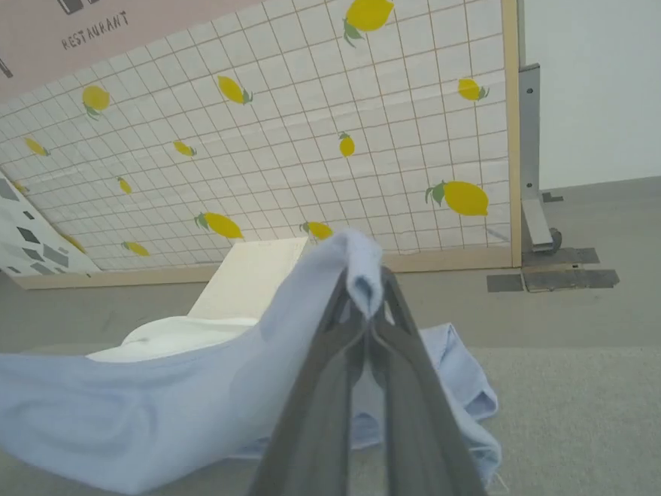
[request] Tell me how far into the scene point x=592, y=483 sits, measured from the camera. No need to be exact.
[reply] Roughly 211mm from the viewpoint.
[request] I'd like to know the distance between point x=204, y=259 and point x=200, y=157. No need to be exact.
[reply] Somewhere around 360mm.
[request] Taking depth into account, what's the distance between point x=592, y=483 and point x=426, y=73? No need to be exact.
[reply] It's about 577mm.
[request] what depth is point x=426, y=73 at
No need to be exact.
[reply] Somewhere near 594mm.
